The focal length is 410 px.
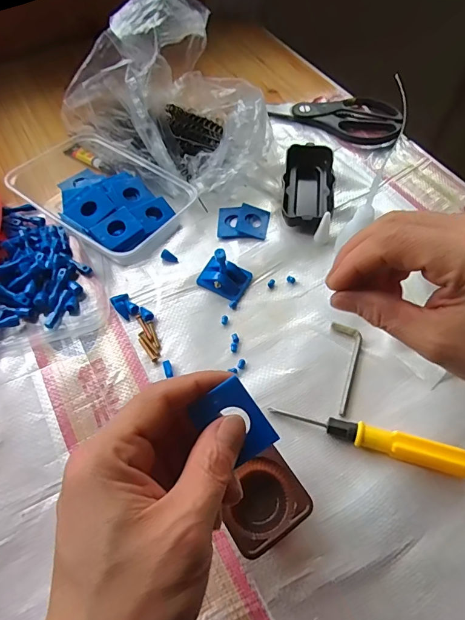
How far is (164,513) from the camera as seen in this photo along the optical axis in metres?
0.165

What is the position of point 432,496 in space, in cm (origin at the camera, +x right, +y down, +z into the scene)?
(13.9, 12.9, 28.1)

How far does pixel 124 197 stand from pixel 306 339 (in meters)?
0.235

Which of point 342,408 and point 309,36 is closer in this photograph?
point 342,408

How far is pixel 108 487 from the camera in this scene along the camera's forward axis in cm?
16.7

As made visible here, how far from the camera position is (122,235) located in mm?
393

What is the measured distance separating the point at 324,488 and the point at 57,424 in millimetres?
206

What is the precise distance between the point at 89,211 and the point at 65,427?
20.6cm

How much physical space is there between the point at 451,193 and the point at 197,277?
0.959 ft

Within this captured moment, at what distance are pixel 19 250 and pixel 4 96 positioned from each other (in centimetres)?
32.3

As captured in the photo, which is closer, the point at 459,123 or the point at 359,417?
the point at 359,417

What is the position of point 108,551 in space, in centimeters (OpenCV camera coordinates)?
(-4.6, 9.0, 15.4)

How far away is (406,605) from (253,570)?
9.6 cm

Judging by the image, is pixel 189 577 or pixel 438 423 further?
pixel 438 423

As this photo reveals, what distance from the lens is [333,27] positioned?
1.410 m

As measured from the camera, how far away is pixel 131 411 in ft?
0.617

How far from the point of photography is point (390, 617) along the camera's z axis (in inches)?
9.75

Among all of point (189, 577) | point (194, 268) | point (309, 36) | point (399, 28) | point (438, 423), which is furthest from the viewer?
point (309, 36)

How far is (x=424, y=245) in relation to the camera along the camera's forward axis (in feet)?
0.591

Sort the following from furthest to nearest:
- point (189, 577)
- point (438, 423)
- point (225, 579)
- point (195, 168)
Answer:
point (195, 168) → point (438, 423) → point (225, 579) → point (189, 577)

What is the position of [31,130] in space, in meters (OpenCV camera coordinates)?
(-0.257, -0.230, 0.521)

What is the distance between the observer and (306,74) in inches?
22.53

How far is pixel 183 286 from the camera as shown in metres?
0.380
